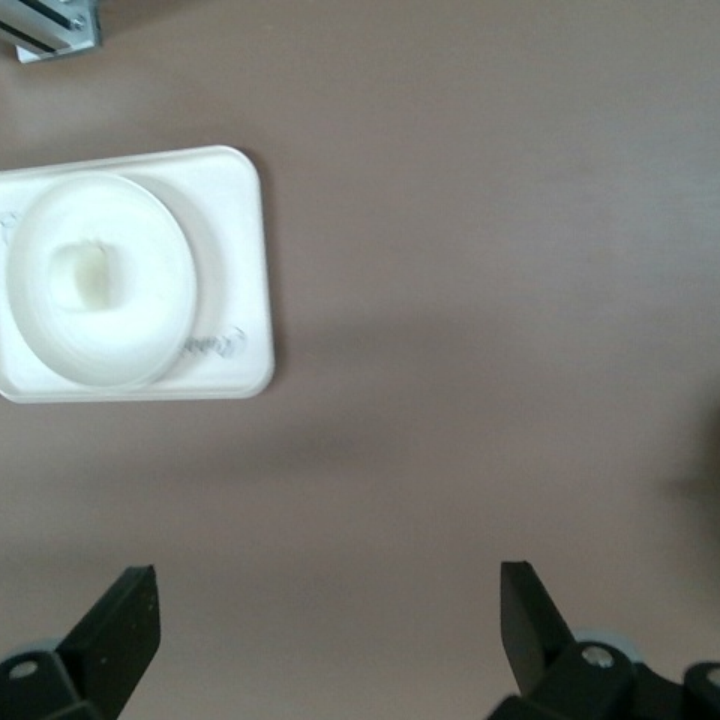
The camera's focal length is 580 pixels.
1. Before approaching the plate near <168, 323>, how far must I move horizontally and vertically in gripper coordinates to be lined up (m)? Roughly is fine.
left: 0.17 metres and up: 0.05 metres
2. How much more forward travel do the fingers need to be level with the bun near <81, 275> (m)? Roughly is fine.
roughly 0.36 metres
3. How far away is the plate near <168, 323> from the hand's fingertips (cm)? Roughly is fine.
roughly 42 centimetres
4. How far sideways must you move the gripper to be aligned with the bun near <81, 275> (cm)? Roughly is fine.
left: 24 centimetres
